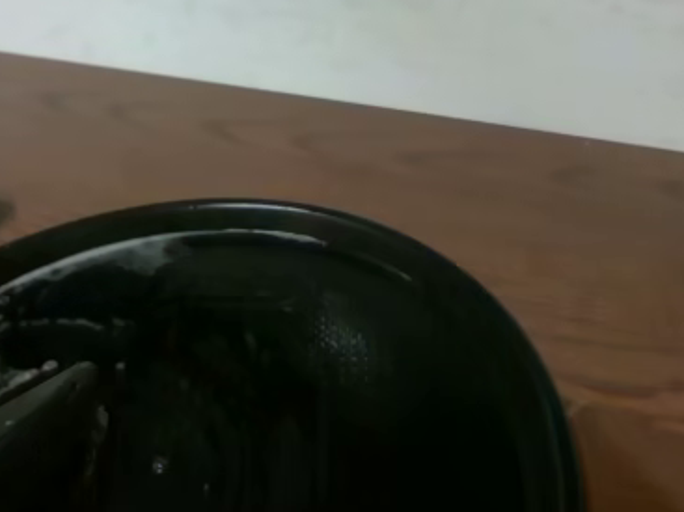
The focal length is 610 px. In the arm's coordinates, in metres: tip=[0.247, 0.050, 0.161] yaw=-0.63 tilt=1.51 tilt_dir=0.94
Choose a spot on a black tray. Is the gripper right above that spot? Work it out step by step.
Black tray: at (358, 336)
Spot straight below the gripper: below the picture
Offset right in the picture ≈ -0.013 m
Offset up in the picture ≈ 0.189 m
Picture right, in the arm's axes = (cos(yaw), sin(yaw)) = (cos(-0.63), sin(-0.63)) = (0.808, -0.589)
Picture up, in the arm's axes = (-sin(yaw), cos(yaw)) = (0.589, 0.808)
Move = offset right × picture right + offset up × picture up = -0.013 × (0.808, -0.589) + 0.189 × (0.589, 0.808) = (0.101, 0.160) m
Target = tip + move = (0.247, 0.050) + (0.101, 0.160) = (0.348, 0.210) m
Length of the move = √(0.101² + 0.160²) = 0.189 m
Lined up (within 0.02 m)? 0.189 ≥ 0.02, so no
